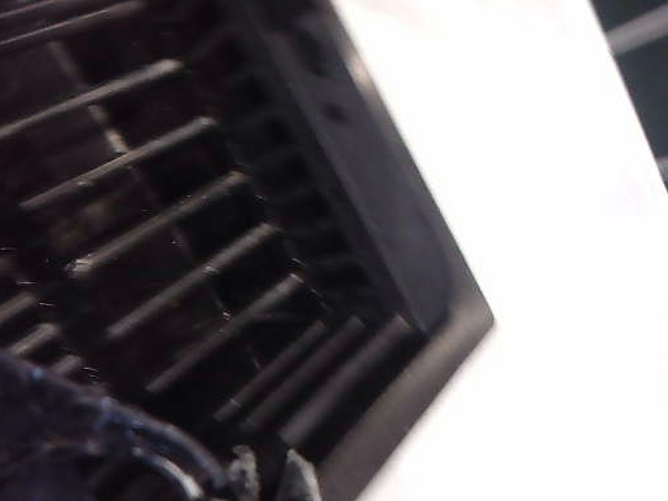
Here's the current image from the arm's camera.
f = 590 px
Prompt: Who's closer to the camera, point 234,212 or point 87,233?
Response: point 87,233

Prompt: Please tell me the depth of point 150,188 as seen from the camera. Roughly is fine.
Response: 0.28 m

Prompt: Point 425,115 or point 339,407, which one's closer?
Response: point 339,407

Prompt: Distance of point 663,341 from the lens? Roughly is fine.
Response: 0.39 m

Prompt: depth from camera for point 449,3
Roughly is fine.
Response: 0.34 m

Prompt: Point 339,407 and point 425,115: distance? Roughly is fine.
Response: 0.16 m

